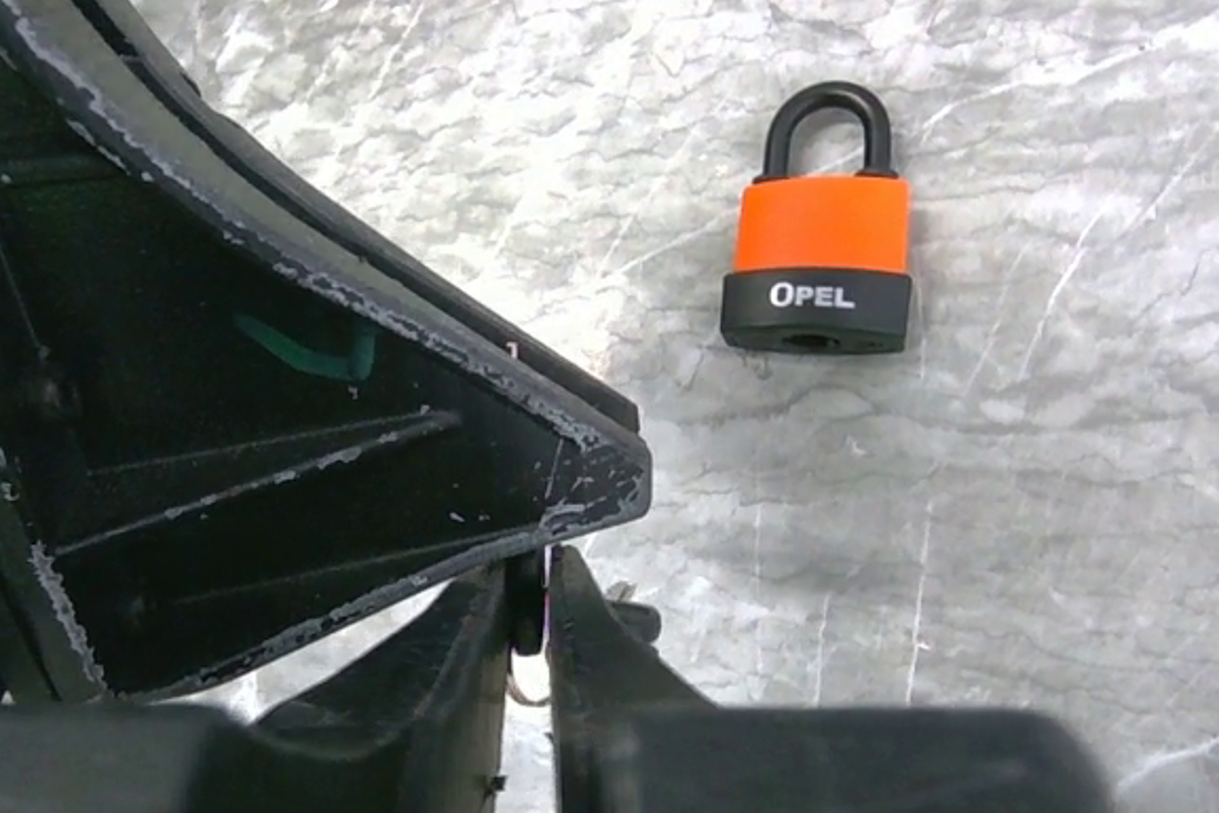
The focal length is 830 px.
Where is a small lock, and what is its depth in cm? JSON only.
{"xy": [818, 284], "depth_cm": 20.4}
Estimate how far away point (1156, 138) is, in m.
0.20
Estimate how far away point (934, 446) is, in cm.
21.4
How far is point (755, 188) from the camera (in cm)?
21.6
